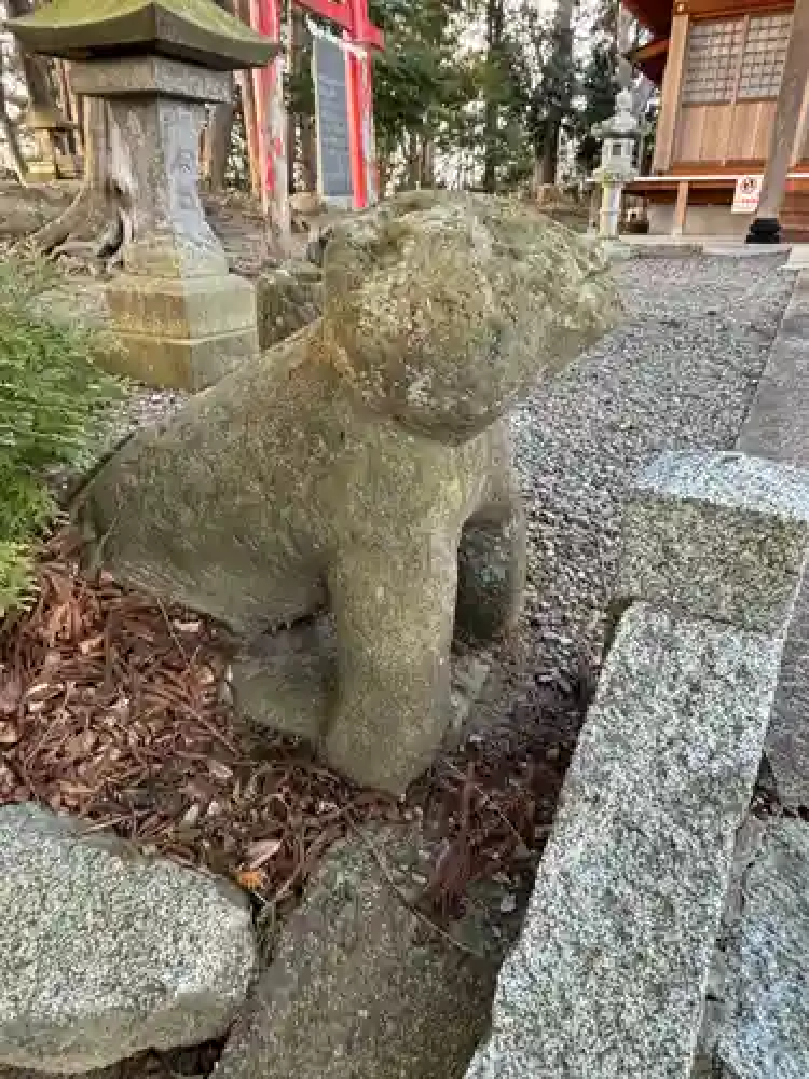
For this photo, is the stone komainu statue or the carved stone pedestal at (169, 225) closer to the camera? The stone komainu statue.
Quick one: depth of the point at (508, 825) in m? 1.28 metres.
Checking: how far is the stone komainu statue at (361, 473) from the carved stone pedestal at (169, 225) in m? 1.45 metres.
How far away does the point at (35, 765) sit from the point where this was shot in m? 1.31 metres.
